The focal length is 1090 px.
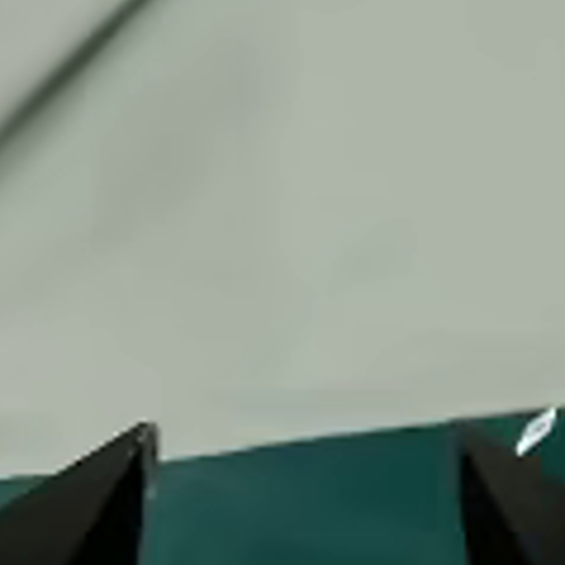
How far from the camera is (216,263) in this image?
296 mm

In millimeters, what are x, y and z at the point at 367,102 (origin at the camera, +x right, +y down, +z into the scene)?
(21, -45, 274)

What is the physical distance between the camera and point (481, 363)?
0.285 m

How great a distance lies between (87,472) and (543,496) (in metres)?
0.059

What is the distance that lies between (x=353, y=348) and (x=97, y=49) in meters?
0.105

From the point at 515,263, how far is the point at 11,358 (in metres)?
0.149

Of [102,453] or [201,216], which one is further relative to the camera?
[201,216]

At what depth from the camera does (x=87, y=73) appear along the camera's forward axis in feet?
0.950

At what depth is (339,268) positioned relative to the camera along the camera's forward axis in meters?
0.288

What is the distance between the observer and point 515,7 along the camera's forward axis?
25.9 centimetres

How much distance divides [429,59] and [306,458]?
11.6 centimetres

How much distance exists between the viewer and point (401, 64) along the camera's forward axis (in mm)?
269

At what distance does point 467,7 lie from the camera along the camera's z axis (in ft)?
0.859

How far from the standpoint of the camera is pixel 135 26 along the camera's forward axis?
28.3cm

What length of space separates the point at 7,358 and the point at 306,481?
0.315 feet

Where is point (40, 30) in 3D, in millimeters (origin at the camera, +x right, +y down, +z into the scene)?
(-65, -67, 289)

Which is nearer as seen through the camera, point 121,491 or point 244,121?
point 121,491

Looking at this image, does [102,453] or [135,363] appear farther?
[135,363]

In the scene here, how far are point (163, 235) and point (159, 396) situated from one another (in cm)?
4.9

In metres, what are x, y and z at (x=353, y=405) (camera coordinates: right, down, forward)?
(0.019, 0.034, 0.298)

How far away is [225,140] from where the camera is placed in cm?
28.5
